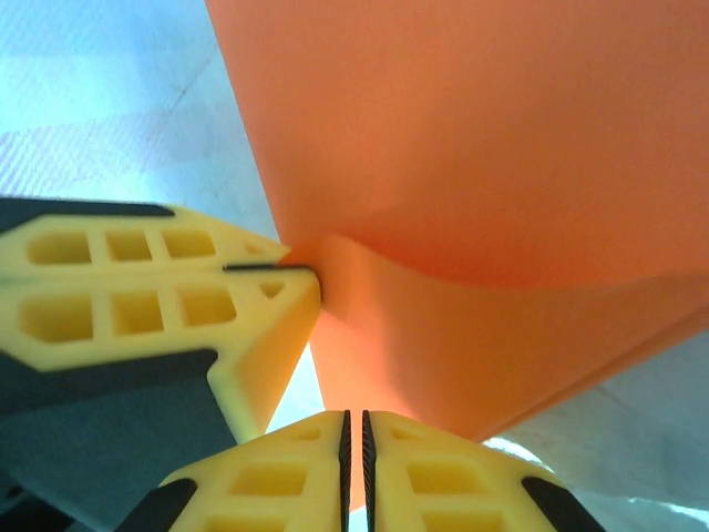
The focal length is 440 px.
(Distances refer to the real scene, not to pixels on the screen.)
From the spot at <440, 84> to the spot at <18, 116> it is 309 millimeters.
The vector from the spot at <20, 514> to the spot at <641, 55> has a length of 126 millimeters.
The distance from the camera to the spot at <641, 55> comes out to 49 millimeters.
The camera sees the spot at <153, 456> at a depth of 77 millimeters.
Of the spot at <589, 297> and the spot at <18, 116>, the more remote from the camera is the spot at <18, 116>.
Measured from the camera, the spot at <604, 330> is 62 millimeters away.
